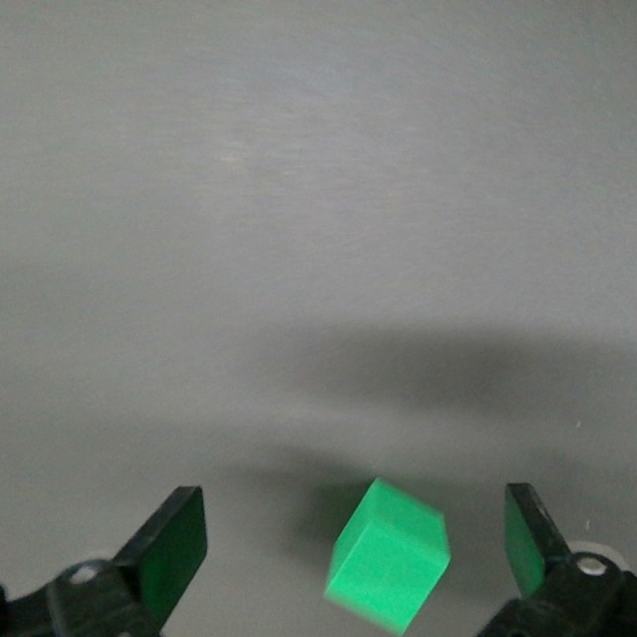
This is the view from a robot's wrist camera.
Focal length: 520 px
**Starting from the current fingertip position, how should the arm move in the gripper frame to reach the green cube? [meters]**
Right: 0.010 m, down: 0.026 m, forward: 0.024 m.

